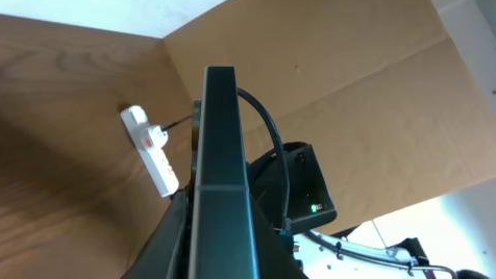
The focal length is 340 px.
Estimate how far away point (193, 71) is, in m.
1.16
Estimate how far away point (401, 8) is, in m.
0.94
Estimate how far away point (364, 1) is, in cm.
96.5
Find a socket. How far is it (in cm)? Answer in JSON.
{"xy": [150, 149], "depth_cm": 72.5}
